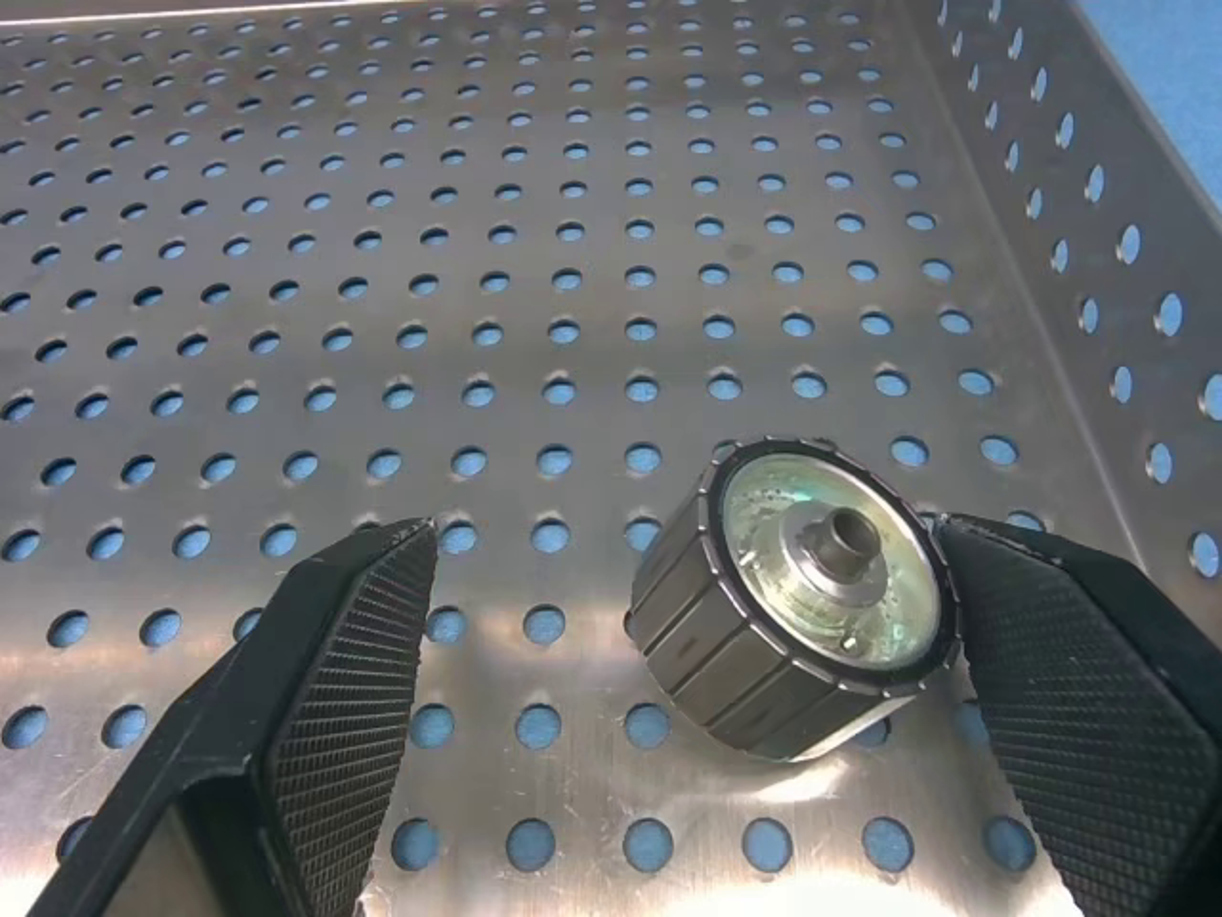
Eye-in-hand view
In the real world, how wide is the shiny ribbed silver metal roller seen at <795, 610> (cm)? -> Approximately 4 cm.
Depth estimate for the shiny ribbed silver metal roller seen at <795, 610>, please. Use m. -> Depth: 0.09 m.
